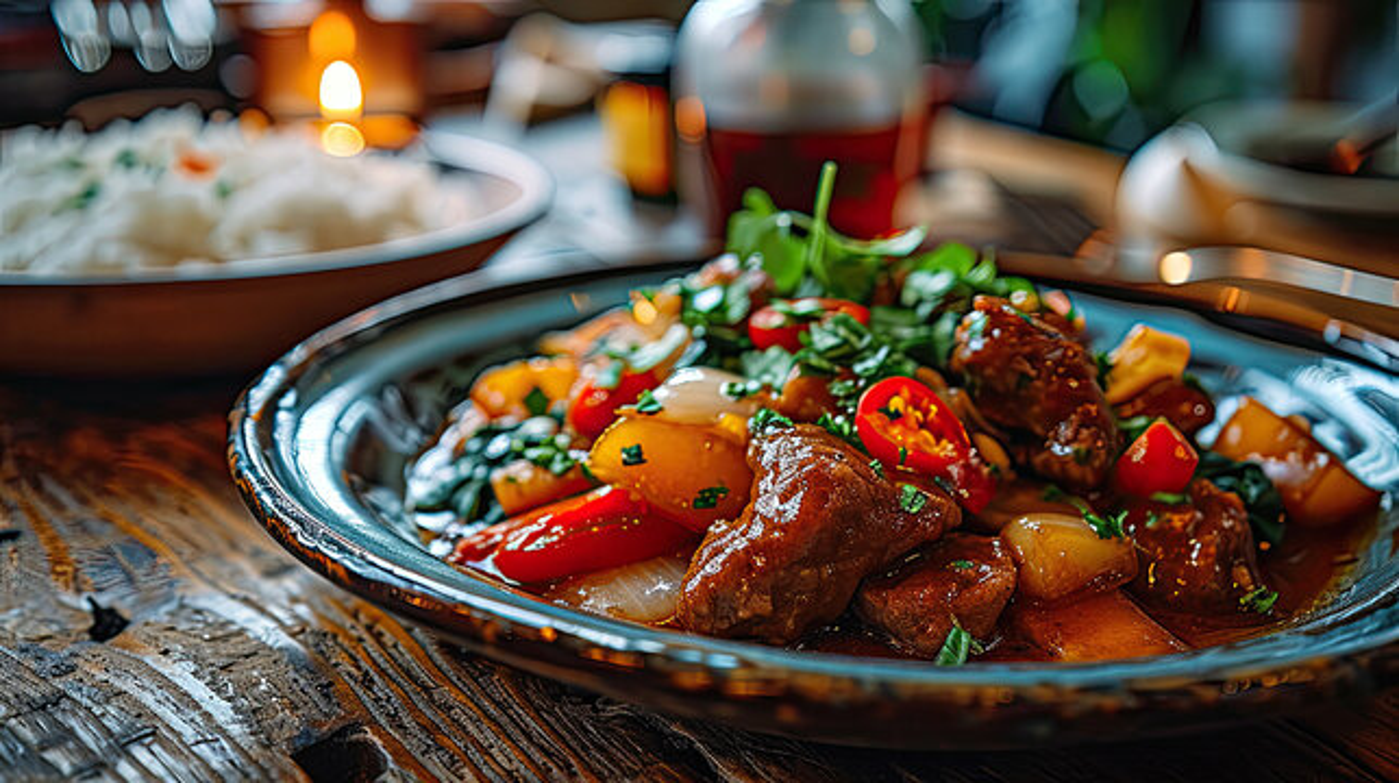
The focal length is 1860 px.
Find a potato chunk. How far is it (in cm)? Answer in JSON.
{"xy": [1295, 466], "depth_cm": 35.0}
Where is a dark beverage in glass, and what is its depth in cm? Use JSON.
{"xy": [801, 170], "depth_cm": 54.4}
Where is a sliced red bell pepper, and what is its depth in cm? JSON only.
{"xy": [573, 538], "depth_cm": 32.6}
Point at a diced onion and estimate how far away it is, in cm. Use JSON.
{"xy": [627, 590], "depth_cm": 31.9}
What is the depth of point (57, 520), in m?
0.376
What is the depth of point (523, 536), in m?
0.329
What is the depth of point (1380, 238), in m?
0.547
